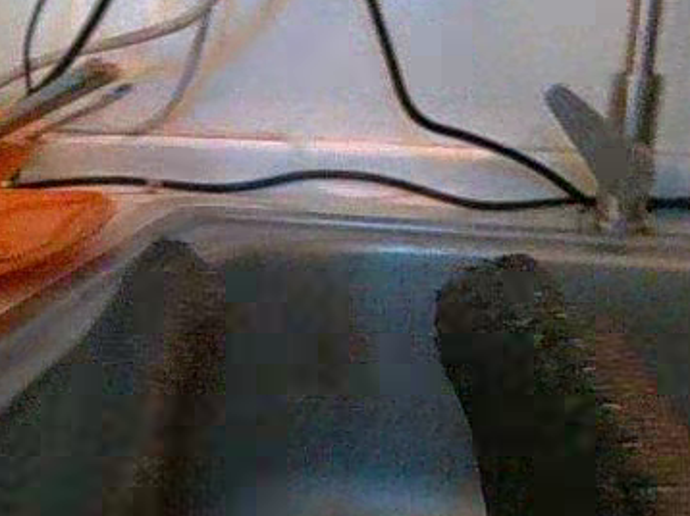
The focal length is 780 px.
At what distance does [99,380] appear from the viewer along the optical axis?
0.230ft

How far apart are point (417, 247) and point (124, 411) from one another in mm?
374

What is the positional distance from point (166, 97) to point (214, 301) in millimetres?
457

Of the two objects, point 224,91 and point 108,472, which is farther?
point 224,91

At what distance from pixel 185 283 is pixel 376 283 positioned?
34.5cm

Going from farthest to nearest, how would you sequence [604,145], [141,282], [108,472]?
[604,145] > [141,282] > [108,472]

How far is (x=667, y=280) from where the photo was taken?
42.3 cm

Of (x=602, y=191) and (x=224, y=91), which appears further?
(x=224, y=91)

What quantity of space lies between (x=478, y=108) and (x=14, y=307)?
31.3 centimetres

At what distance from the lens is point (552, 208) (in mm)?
492

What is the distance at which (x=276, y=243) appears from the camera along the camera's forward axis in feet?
1.415

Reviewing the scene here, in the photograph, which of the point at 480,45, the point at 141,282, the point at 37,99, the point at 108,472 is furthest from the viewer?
the point at 480,45

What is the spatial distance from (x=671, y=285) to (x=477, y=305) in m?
0.362

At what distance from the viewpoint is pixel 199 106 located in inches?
20.74

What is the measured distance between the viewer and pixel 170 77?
1.705ft

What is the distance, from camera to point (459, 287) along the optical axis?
0.334 feet

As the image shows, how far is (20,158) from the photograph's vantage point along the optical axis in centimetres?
34.7

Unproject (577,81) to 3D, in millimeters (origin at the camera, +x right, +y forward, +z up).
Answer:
(143, 484, 109)

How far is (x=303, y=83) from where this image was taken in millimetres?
511

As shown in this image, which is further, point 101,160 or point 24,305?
point 101,160

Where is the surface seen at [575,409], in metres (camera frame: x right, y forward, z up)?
(0.021, 0.074, -0.014)

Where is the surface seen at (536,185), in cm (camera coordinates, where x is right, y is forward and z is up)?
(12.0, 49.5, 4.6)

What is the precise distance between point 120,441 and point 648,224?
453 millimetres
